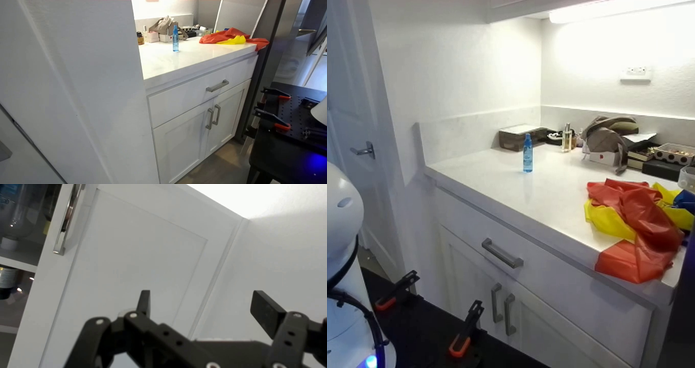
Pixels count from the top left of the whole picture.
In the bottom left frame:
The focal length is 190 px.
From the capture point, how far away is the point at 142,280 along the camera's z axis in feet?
1.514

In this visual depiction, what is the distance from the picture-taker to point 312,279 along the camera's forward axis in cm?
33.4

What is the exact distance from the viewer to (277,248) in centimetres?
41.0

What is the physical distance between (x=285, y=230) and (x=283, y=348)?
405 millimetres

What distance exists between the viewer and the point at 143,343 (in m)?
0.098

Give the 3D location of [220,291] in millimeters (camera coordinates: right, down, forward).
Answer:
(154, 42, 523)

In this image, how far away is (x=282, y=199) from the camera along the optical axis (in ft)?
1.418

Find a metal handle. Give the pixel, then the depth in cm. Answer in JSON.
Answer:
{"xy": [66, 222], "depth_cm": 35.5}

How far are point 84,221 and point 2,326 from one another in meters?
0.324

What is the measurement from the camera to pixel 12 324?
453mm

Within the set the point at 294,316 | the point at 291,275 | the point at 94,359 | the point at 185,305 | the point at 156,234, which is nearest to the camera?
the point at 94,359

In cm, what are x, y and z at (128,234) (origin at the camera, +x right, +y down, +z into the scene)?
(-8.1, -9.2, 41.7)

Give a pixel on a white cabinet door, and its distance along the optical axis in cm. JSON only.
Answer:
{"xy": [145, 253], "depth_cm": 44.4}

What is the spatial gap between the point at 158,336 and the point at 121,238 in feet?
1.170

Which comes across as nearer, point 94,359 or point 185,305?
point 94,359

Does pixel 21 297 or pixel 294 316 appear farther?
pixel 21 297

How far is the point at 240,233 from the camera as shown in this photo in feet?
1.665

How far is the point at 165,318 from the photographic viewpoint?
0.517 m

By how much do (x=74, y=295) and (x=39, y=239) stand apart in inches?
10.02
